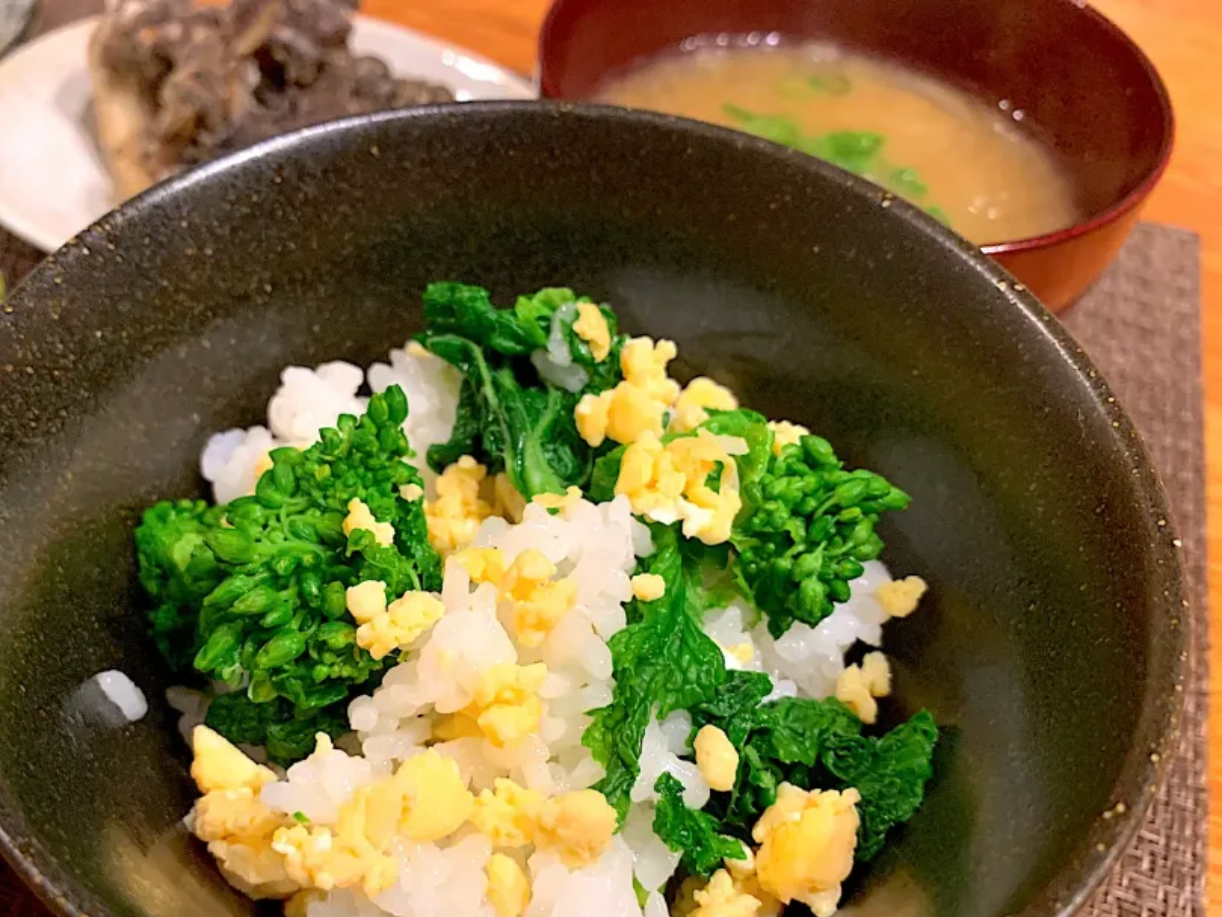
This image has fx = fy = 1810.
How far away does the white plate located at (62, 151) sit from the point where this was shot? 0.311 m
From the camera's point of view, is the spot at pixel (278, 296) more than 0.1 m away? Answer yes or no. yes
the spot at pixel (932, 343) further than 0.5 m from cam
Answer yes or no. no
